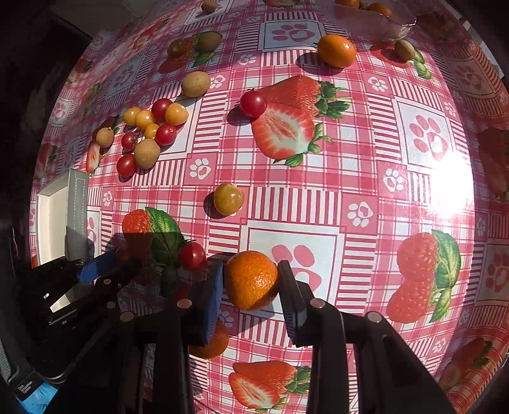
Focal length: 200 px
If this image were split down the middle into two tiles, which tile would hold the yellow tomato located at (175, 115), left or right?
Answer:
Left
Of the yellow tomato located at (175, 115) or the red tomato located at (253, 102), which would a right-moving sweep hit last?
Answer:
The red tomato
